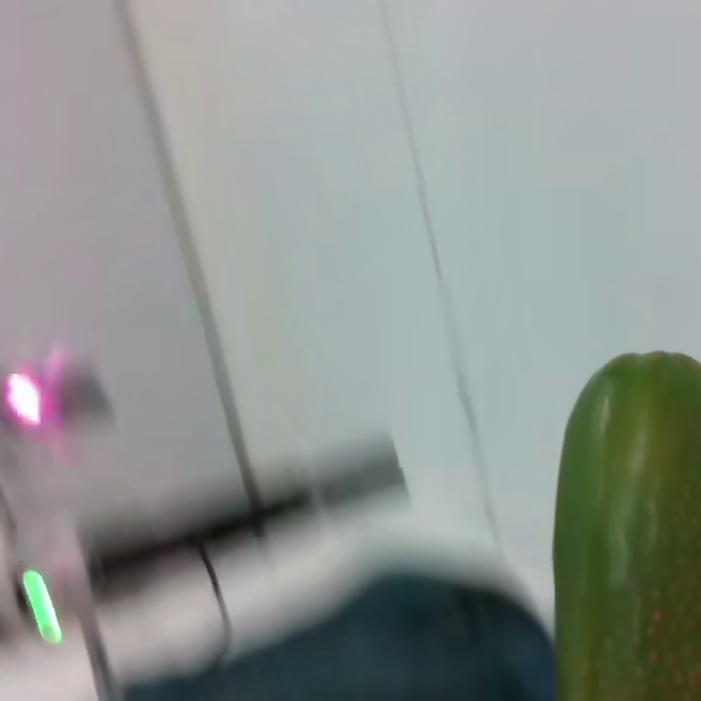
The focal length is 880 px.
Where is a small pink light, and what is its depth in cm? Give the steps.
Pixel: (24, 397)
Edges: (24, 374), (24, 422)
Span in the image = 422 - 374 = 48 px
Actual span ≈ 8.0 cm
Distance from the camera = focal length · actual span / span in the image = 880 · 8.0 / 48 = 146.7 cm
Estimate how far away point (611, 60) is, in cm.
56.4
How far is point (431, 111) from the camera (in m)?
0.74
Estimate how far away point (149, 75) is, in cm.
137.7
